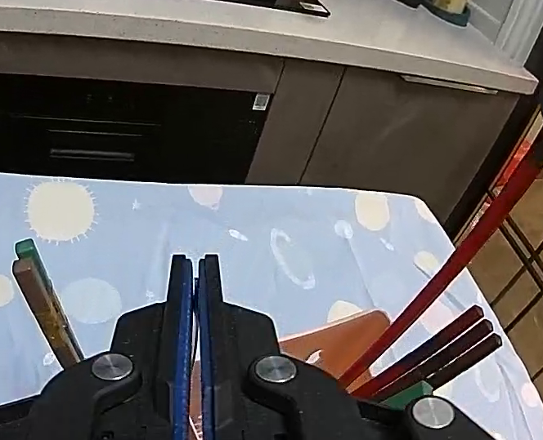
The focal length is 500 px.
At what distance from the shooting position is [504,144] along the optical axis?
117.9 centimetres

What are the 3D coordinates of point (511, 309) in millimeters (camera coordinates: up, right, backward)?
(-260, 648, -1237)

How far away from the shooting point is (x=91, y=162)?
85.3 cm

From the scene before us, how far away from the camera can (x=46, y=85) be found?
27.87 inches

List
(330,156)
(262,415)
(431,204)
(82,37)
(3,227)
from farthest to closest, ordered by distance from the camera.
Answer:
(431,204) > (330,156) > (82,37) > (3,227) > (262,415)

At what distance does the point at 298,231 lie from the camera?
1.737ft

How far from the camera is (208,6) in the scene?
2.494ft

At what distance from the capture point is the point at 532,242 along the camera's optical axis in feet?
3.92

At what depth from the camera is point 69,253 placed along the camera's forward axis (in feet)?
1.35

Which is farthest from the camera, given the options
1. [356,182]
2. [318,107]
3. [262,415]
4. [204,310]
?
[356,182]

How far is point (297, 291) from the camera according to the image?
1.566ft

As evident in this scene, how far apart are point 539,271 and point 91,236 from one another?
1.11 m

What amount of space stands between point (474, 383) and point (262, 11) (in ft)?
2.19

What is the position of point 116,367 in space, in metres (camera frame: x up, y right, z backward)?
(-0.025, -0.024, -0.077)

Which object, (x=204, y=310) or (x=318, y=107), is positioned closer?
(x=204, y=310)

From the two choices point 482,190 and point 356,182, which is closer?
point 356,182

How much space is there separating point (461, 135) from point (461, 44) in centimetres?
20.6

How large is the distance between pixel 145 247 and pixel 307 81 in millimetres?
526

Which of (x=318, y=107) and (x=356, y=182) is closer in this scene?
(x=318, y=107)

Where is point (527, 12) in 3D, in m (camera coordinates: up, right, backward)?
(0.457, 0.630, -1.015)

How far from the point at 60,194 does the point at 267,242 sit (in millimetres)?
208

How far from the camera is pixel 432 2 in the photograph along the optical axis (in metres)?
1.16

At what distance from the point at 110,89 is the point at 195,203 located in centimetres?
37.4
